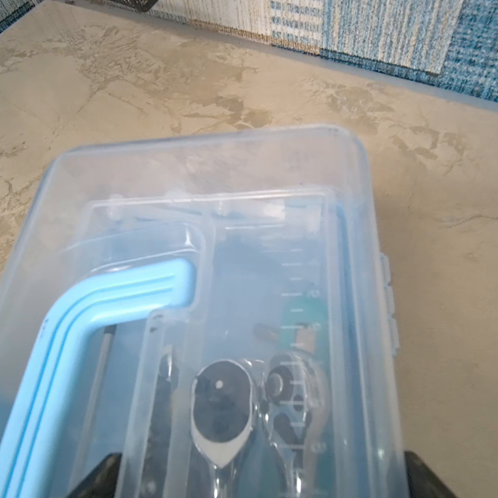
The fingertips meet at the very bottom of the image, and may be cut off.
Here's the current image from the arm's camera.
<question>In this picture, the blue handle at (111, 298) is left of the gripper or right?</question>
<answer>Left.</answer>
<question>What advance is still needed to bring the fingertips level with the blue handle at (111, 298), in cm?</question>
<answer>4.0 cm.</answer>
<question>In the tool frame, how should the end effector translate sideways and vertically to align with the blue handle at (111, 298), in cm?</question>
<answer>Left 5.0 cm, then up 3.2 cm.</answer>
